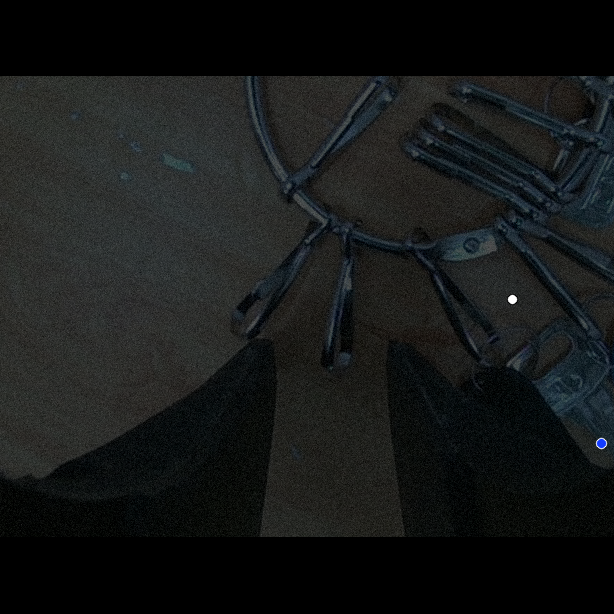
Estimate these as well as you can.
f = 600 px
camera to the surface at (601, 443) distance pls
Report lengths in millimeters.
151 mm
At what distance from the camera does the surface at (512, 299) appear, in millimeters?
146 mm
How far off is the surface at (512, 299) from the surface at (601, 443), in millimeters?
45 mm
